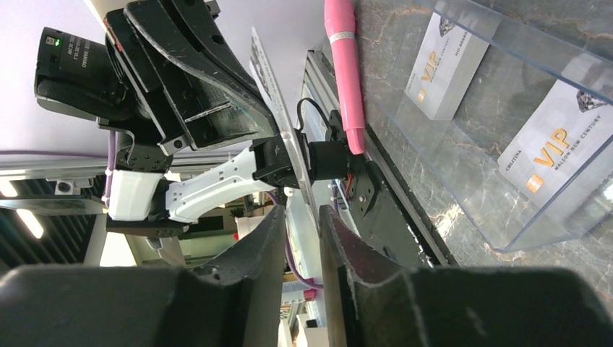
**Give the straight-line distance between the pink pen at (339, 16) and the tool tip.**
About 392 mm.

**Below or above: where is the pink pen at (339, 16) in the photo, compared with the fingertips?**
Above.

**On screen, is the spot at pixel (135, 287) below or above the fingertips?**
Below.

